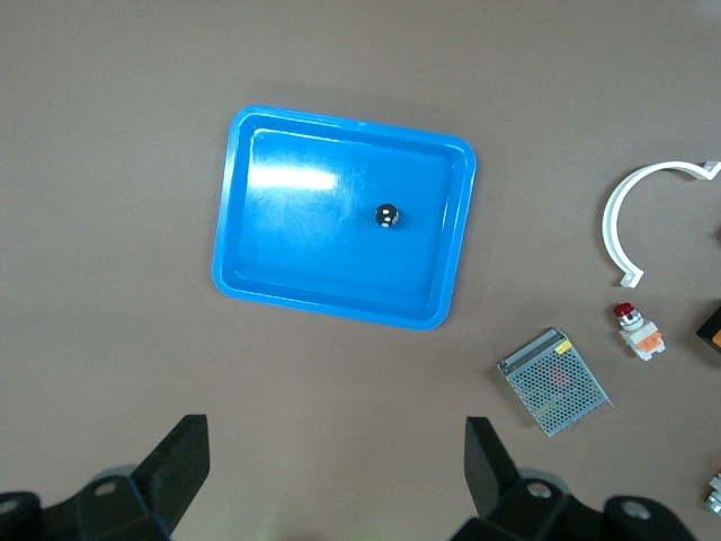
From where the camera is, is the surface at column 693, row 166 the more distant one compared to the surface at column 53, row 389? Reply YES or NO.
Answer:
NO.
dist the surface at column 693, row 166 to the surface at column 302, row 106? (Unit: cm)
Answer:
53.1 centimetres.
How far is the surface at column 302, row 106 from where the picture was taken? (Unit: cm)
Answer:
60.7 centimetres.
